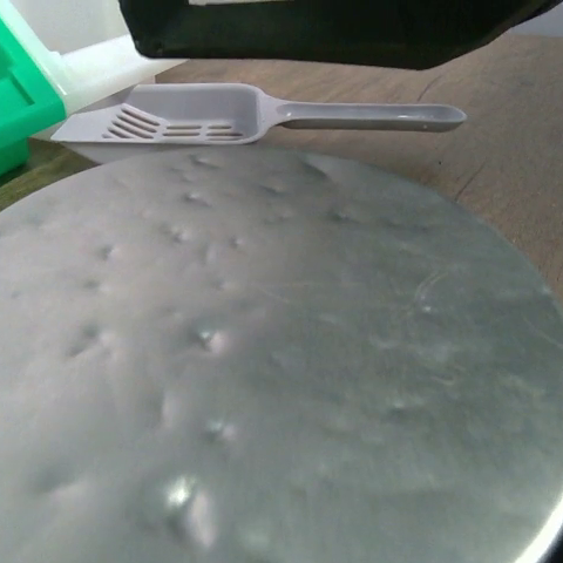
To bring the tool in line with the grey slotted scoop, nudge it left.
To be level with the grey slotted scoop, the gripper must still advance 21.9 cm.
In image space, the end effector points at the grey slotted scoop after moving up.
